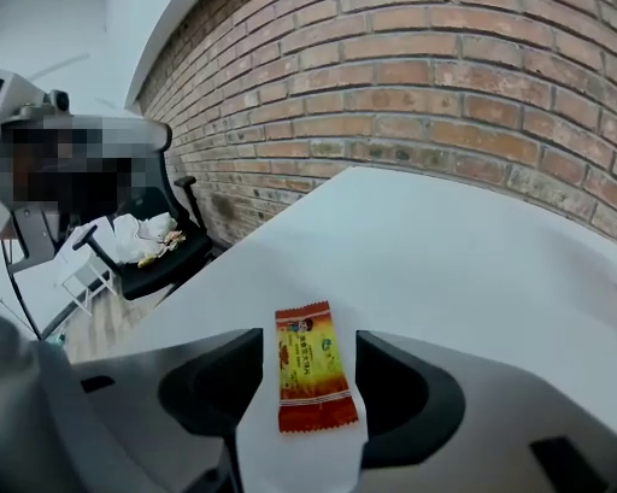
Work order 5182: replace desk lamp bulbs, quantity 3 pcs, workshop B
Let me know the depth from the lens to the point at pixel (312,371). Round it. around 10cm
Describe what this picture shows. A small red and yellow packet lies on a white surface between the dark jaws of a gripper, with a brick wall and a black chair behind.
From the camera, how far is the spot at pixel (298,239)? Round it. around 22cm
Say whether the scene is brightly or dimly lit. Brightly lit
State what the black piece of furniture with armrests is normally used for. It is a chair, used for sitting on.
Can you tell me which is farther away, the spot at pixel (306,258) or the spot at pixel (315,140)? the spot at pixel (315,140)
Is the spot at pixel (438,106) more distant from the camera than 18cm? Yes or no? yes
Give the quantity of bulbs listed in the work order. 3 pcs
